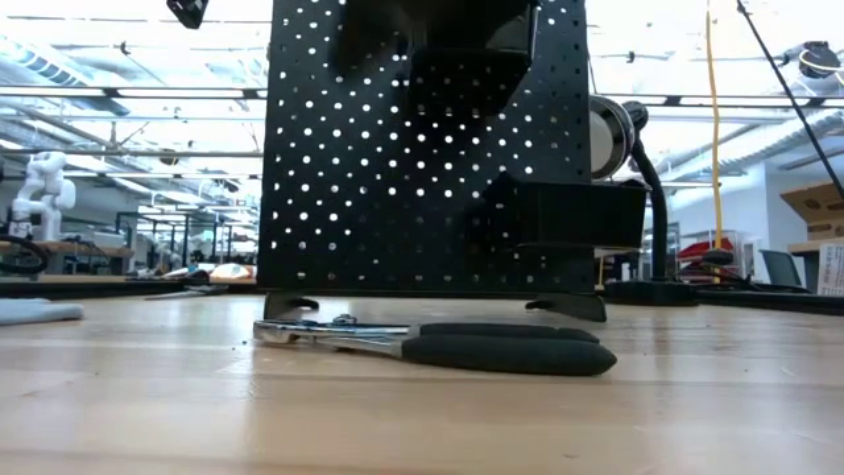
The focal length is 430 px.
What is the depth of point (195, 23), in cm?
47.8
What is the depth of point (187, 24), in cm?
47.9
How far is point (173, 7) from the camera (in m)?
0.45
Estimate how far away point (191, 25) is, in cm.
48.0
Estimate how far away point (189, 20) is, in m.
0.47
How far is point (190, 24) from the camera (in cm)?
47.7
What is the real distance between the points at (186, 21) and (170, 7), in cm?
2.2
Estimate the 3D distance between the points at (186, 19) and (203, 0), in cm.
3.5
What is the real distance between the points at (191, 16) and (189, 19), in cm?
0.5
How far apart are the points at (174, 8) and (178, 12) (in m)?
0.006
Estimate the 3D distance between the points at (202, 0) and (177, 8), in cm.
4.3
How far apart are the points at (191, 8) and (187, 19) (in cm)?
2.7
